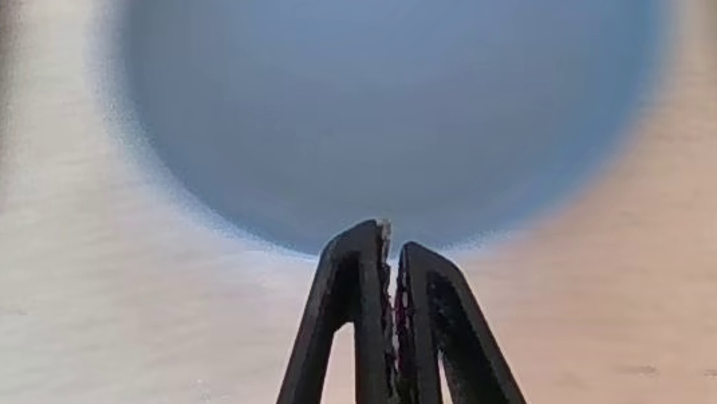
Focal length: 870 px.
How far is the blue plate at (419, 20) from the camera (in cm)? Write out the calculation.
Real span: about 19.0 cm
Edge pixels: (117, 36), (663, 8)
Span in the image = sqrt((663 - 117)^2 + (36 - 8)^2) = 547 px
Distance = focal length * real span / span in the image = 870 * 19.0 / 547 = 30.2 cm
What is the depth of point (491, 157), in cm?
29.5
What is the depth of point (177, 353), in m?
0.292
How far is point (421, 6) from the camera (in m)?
0.322
